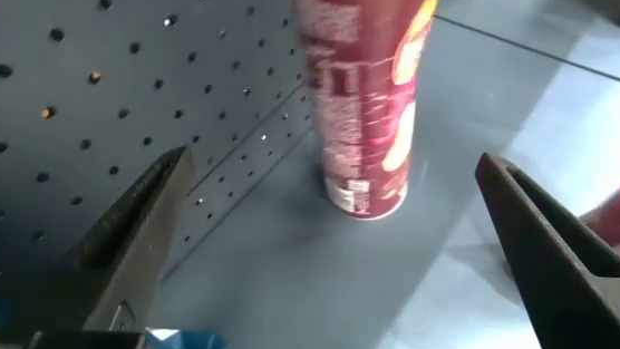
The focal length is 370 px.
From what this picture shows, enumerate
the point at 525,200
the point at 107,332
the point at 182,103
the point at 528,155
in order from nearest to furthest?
1. the point at 107,332
2. the point at 525,200
3. the point at 182,103
4. the point at 528,155

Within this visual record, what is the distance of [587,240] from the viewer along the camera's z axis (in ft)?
0.284

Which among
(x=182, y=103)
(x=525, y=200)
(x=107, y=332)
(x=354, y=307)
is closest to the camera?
(x=107, y=332)

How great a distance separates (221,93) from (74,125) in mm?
92

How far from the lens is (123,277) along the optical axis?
0.257 ft

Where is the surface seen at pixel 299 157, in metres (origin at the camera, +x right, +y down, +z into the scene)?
(-0.009, -0.016, 0.339)

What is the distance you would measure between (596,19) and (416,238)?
0.330 metres

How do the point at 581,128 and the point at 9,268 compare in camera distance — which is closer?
the point at 9,268

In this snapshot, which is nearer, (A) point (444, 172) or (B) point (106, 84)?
(B) point (106, 84)

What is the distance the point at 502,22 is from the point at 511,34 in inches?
0.83

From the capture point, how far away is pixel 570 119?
0.328 meters

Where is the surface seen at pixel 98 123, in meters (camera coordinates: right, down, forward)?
(-0.108, -0.026, 0.185)

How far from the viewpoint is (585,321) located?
75 millimetres

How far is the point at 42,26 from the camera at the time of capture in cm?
14.5

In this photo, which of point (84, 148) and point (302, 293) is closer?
point (84, 148)

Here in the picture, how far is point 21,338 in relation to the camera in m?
0.061

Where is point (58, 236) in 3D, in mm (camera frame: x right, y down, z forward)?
(-138, 34, 197)

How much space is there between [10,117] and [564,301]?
0.671 ft

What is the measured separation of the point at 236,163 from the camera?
11.43 inches

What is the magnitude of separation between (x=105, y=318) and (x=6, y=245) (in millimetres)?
152

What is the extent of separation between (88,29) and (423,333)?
0.858 ft

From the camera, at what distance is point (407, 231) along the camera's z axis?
28.8 centimetres

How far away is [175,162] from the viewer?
114 millimetres
